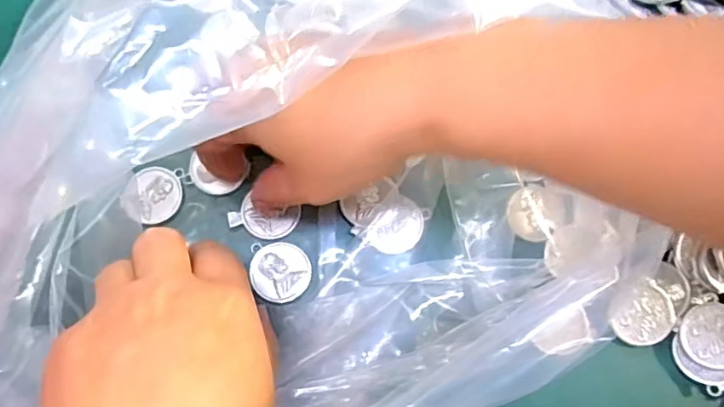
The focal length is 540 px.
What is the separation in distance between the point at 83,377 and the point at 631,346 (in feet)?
0.75

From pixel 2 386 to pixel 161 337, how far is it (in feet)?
0.27

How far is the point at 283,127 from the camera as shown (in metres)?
0.20

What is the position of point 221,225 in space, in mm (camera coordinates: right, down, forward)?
(-70, 11, 268)

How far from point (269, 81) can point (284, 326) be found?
13.4cm

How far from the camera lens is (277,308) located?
0.26 meters

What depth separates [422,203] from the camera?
0.886 feet

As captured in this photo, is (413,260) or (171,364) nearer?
(171,364)

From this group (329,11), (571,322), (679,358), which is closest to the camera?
(329,11)

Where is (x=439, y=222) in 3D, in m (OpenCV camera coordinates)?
(0.038, 0.010, 0.268)

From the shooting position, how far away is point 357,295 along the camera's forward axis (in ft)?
0.84

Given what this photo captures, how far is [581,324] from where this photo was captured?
20.6 cm

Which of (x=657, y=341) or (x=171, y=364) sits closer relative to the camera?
(x=171, y=364)

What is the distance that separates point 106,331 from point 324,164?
3.68 inches

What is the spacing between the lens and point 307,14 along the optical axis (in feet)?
0.50

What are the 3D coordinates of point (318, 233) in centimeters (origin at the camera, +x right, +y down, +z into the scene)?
(-2.2, 1.5, 26.9)

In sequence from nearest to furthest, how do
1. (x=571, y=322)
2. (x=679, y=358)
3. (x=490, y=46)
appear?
(x=490, y=46)
(x=571, y=322)
(x=679, y=358)

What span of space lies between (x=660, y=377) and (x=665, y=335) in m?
0.02

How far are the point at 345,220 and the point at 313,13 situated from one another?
13.1 centimetres

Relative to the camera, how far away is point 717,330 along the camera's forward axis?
0.814 ft

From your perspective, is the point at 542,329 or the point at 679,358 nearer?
the point at 542,329

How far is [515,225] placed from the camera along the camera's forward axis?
10.68 inches

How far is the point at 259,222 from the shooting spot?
0.882 feet
